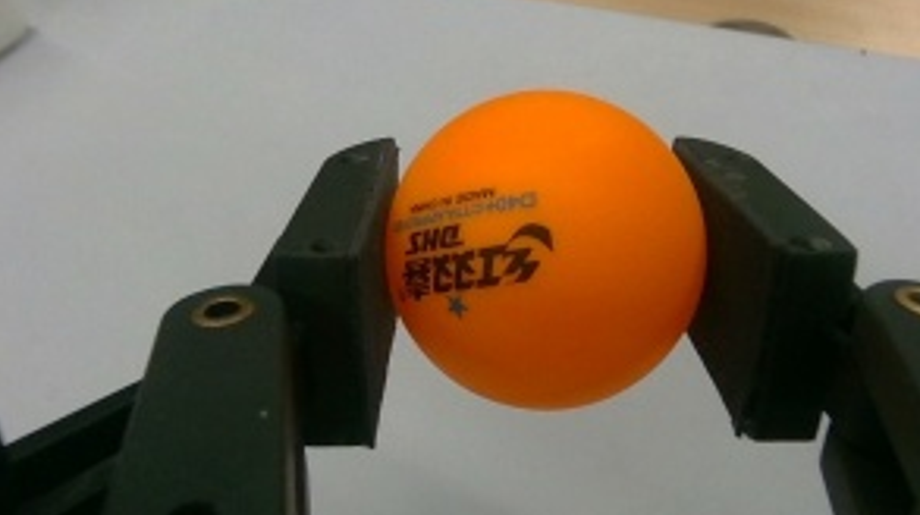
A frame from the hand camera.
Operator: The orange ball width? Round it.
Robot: roughly 4cm
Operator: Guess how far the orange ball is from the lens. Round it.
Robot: roughly 8cm
